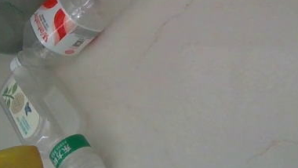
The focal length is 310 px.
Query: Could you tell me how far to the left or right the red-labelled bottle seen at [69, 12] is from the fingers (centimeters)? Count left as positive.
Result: 13.5
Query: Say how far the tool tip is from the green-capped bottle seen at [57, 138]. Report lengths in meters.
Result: 0.280
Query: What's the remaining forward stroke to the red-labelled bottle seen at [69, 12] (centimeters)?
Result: 25.0
